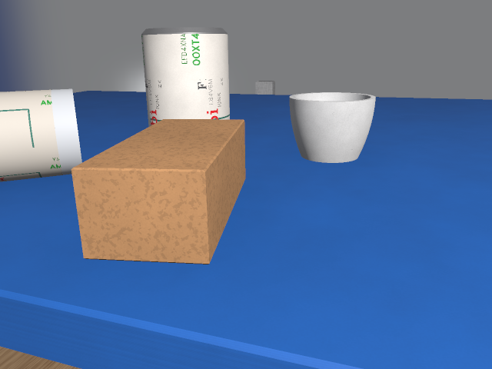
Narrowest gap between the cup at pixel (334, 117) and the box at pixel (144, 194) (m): 0.066
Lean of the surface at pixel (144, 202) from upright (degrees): 0
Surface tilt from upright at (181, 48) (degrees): 0
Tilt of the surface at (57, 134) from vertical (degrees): 8
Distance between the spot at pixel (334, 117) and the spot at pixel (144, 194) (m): 0.201
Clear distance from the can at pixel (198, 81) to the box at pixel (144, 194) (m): 0.045
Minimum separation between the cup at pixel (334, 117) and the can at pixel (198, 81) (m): 0.054
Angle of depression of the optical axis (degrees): 18
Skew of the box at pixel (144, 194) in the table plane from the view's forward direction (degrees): 7
